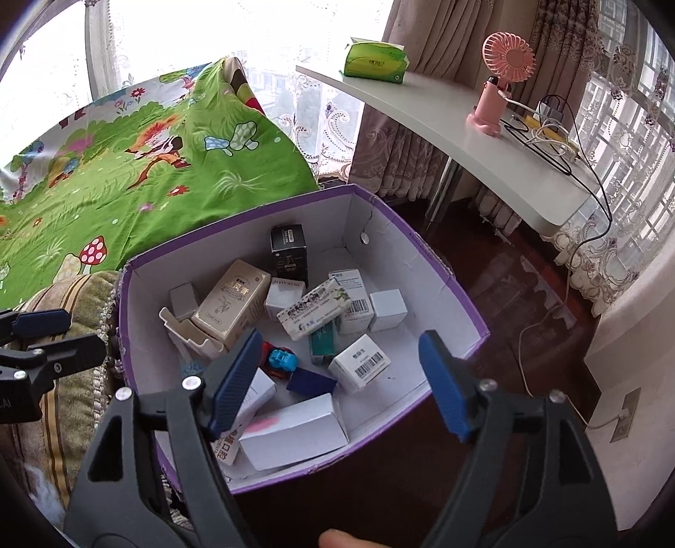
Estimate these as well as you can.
The width of the long white printed carton at (314, 310) is 1.5 inches.
The longest side of the long white printed carton at (314, 310) is approximately 3.0 inches.
